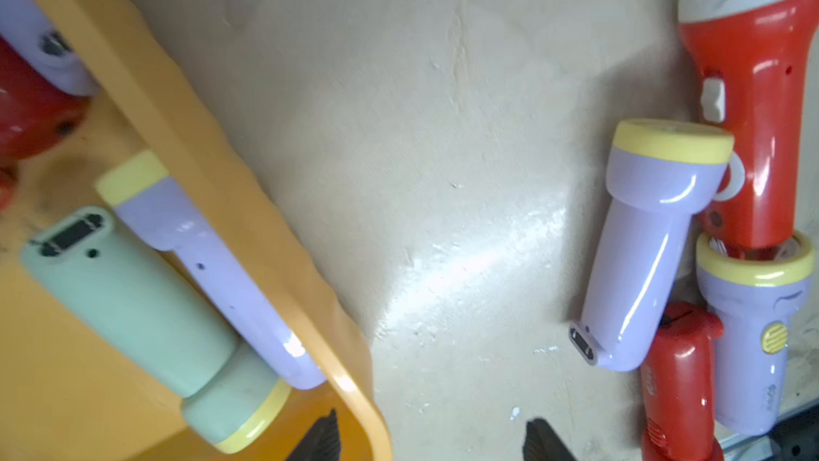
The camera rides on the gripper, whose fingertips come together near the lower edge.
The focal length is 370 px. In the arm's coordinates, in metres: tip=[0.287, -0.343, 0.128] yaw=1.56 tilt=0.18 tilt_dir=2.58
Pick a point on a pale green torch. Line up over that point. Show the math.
Pale green torch: at (145, 313)
Where the gripper would land: (417, 270)
Gap right in the picture ≈ -0.112 m
Gap up in the picture ≈ 0.004 m
Picture right, in the arm's axes = (cos(yaw), sin(yaw)) = (cos(1.56), sin(1.56)) = (0.011, 1.000)
Picture up, in the arm's axes = (-sin(yaw), cos(yaw)) = (-1.000, 0.011)
Move = gap right · picture right + gap up · picture up = -0.112 · (0.011, 1.000) + 0.004 · (-1.000, 0.011) = (-0.005, -0.112) m
Goal = tip + move = (0.287, -0.343) + (-0.005, -0.112) = (0.282, -0.455) m
Distance to move = √((-0.005)² + (-0.112)²) = 0.112 m
Lined up before the move (within 0.02 m)? 0.112 ≥ 0.02, so no
